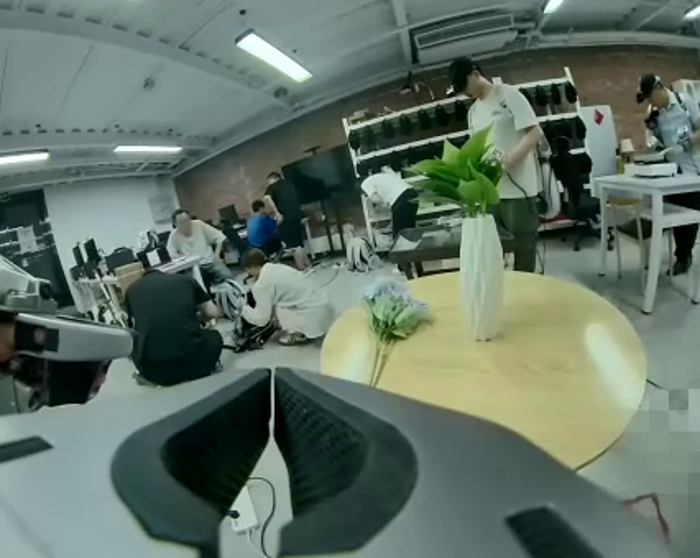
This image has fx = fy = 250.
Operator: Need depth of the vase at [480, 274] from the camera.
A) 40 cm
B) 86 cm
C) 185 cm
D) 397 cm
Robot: A)
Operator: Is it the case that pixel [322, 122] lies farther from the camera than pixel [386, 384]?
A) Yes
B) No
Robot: A)
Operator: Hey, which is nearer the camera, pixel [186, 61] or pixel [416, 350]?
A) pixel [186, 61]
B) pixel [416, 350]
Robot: B)
